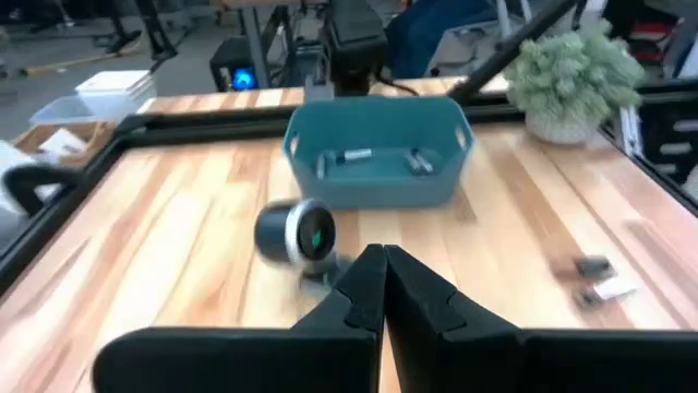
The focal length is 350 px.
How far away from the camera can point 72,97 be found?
2250mm

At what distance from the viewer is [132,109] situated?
7.197 feet

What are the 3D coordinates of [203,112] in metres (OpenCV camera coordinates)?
(-0.250, -0.146, 0.591)

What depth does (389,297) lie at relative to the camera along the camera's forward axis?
0.289 ft

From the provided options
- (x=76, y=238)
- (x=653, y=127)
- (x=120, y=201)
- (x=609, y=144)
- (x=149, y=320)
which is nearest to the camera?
(x=149, y=320)

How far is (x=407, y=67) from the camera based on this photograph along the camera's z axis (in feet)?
7.126

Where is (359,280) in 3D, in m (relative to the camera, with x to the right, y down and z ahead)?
(0.002, 0.018, 0.079)

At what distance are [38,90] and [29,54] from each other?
0.971m

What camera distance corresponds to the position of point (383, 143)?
48.9 cm

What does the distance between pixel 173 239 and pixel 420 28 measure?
6.843ft

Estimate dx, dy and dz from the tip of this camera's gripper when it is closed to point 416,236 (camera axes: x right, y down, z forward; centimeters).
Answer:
(5.8, 2.0, 26.9)

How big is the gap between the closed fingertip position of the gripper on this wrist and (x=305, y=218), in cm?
18.5

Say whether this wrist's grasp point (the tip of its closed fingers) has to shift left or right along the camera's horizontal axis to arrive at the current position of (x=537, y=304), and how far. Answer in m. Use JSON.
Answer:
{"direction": "right", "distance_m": 0.153}

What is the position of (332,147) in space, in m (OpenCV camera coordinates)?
(-0.028, -0.073, 0.493)

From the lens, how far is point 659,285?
0.318 meters

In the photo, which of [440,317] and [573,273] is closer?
[440,317]

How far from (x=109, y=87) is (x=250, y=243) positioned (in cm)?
240.8

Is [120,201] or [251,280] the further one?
[120,201]

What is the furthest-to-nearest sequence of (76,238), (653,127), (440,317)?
(653,127) > (76,238) > (440,317)

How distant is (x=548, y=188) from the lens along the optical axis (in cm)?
42.7

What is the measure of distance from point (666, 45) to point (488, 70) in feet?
9.345

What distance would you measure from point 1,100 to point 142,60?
1.081 metres

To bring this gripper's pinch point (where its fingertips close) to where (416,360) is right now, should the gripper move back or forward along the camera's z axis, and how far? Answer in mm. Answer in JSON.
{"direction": "back", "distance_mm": 39}

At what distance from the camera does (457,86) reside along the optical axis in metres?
0.517

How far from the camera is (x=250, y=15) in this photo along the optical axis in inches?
64.93

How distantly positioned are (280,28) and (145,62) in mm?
1463

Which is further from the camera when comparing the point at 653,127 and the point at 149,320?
the point at 653,127
